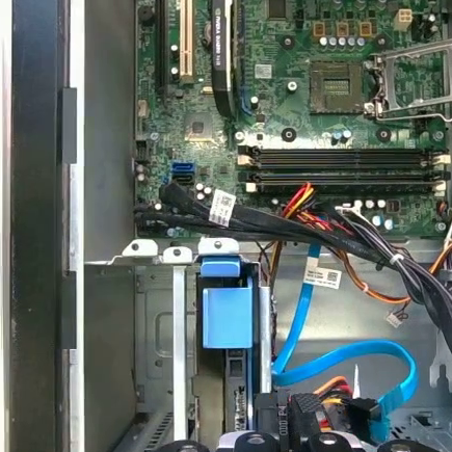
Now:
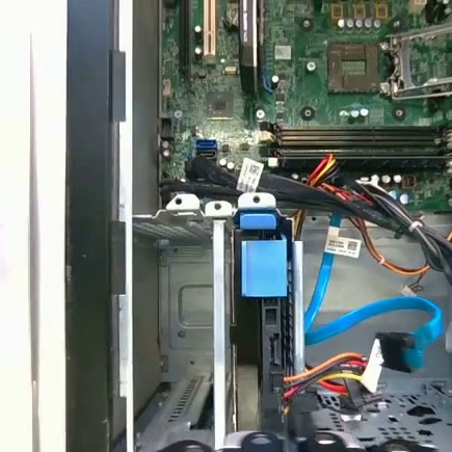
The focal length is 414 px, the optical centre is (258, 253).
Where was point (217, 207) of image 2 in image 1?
[176, 253]
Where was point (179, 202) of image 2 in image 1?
[136, 247]
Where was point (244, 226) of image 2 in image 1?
[205, 274]
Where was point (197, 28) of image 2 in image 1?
[174, 47]
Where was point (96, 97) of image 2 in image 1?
[43, 138]
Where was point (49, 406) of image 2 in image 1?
hidden
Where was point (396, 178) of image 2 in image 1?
[380, 203]
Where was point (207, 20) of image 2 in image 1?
[183, 39]
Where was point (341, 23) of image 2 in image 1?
[323, 41]
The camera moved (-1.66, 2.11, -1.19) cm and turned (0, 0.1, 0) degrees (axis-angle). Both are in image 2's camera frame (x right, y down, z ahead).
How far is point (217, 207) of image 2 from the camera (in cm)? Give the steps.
Match in image 1: (176, 253)
Lens distortion: small
With the camera's turn undone = (176, 253) rotated by (0, -0.1, 0) degrees = (175, 253)
Parallax in y = 253 - 207 = 46 px
Pixels from centre = 253 - 253 = 0 px
Depth = (focal length · move down - pixels from centre · move ahead) / parallax = (414 · 2.11 - 0 · (-1.19)) / 46 = (873.54 - 0) / 46 = 873.54 / 46 = 19.0 cm
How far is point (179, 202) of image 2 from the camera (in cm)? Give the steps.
Match in image 1: (136, 247)
Lens distortion: small
With the camera's turn undone = (136, 247) rotated by (0, -0.1, 0) degrees = (135, 247)
Parallax in y = 247 - 202 = 45 px
Pixels from centre = 247 - 253 = -6 px
Depth = (focal length · move down - pixels from centre · move ahead) / parallax = (414 · 2.11 - (-6) · (-1.19)) / 45 = (873.54 - 7.14) / 45 = 866.4 / 45 = 19.3 cm
